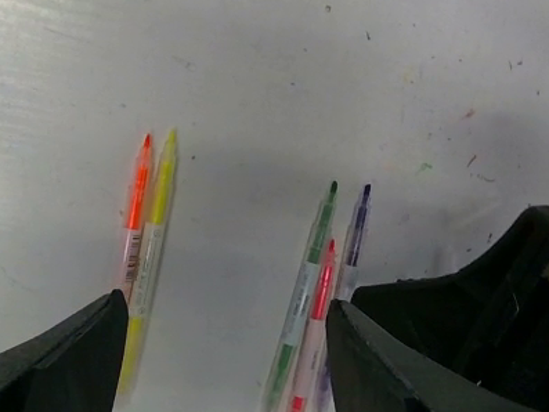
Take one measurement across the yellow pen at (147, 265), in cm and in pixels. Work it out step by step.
Physical span: about 14.0 cm
Edge pixels: (123, 392), (174, 130)
Span in pixels = sqrt((174 - 123)^2 + (392 - 130)^2) = 267 px
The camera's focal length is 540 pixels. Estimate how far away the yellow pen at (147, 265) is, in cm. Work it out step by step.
Depth = focal length * physical span / span in pixels = 540 * 14.0 / 267 = 28.3 cm
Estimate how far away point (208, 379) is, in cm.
30.3
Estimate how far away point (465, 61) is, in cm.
29.7
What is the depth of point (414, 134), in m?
0.30
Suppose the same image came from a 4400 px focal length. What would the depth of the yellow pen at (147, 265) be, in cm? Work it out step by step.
Depth = focal length * physical span / span in pixels = 4400 * 14.0 / 267 = 230.7 cm
